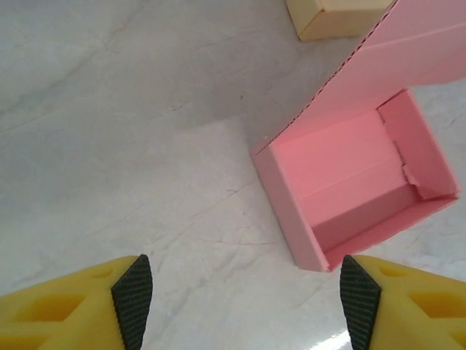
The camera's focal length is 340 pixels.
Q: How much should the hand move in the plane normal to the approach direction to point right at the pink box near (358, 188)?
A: The alignment correction needed for the pink box near (358, 188) in the gripper's frame is 10.4 centimetres right and 9.3 centimetres down.
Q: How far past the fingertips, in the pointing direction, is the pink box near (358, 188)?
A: 18.5 centimetres.
